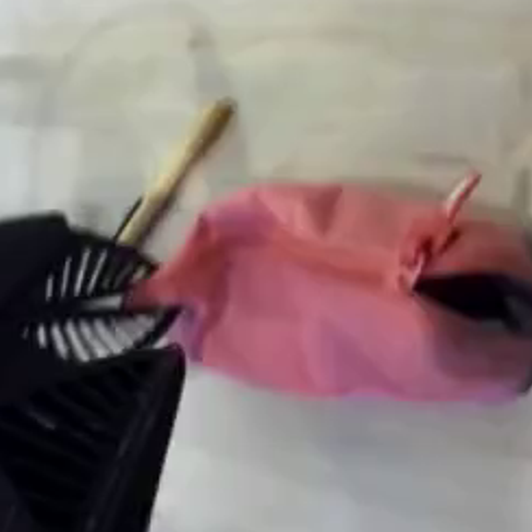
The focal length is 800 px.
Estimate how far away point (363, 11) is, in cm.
40.7
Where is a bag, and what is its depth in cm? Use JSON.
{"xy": [349, 293], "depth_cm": 33.3}
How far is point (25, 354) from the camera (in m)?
0.357
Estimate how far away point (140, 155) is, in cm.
49.5
